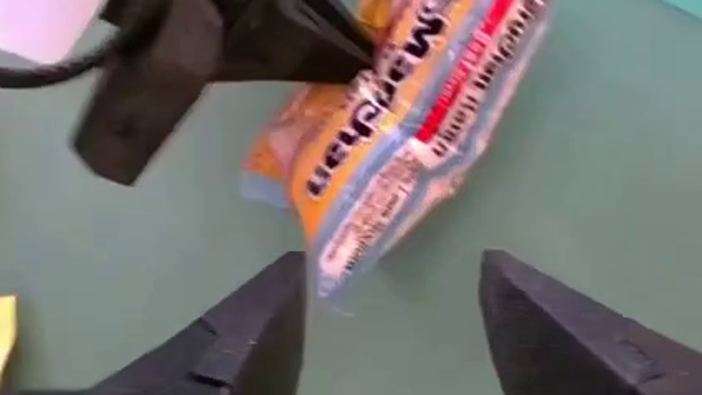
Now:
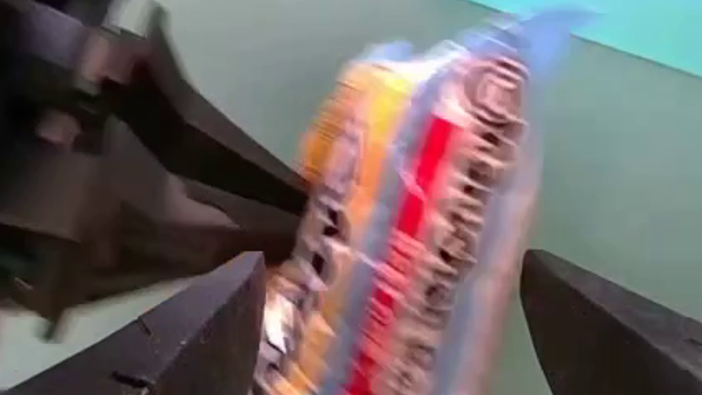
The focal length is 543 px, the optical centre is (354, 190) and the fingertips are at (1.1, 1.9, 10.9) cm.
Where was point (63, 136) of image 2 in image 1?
out of view
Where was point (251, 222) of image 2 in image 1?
[333, 37]
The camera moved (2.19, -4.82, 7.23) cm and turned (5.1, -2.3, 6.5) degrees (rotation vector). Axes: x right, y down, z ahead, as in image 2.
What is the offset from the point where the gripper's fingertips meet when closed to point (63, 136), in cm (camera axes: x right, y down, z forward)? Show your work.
Same point in image 1: out of view, so can't triangulate
Depth by eye ≈ 12.3 cm
Right of the camera = (x − centre x) × depth ÷ focal length = (63 − 354) × 12.3 ÷ 543 = -6.6 cm
Down from the camera = (y − centre y) × depth ÷ focal length = (136 − 190) × 12.3 ÷ 543 = -1.2 cm
From the fingertips = (right, down, depth) − fingertips = (-6.6, -1.2, 12.3) − (1.1, 1.9, 10.9) = (-7.7, -3.1, 1.4) cm
Is that point where the fingertips would close? no
